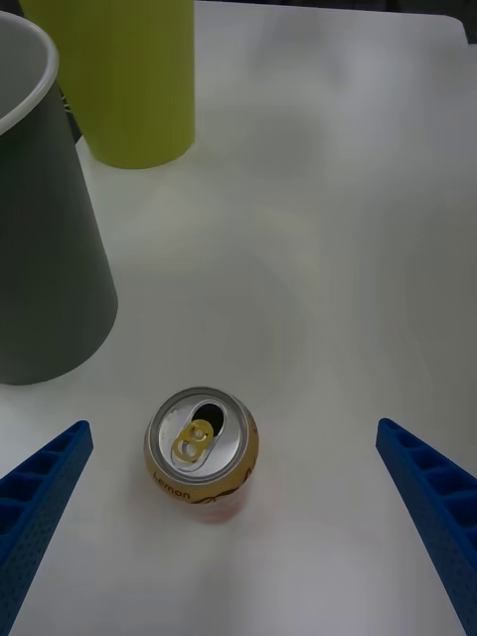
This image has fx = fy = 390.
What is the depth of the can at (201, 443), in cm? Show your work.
True size ≈ 6.2 cm
Edge pixels: (184, 502), (217, 390)
Apparent size = √((217 − 184)² + (502 − 390)²) = 117 px
Distance from the camera = focal length × true size / apparent size = 390 × 6.2 / 117 = 20.7 cm
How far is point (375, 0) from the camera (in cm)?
98.6
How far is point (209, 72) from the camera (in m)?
0.690
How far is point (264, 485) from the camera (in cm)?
31.5
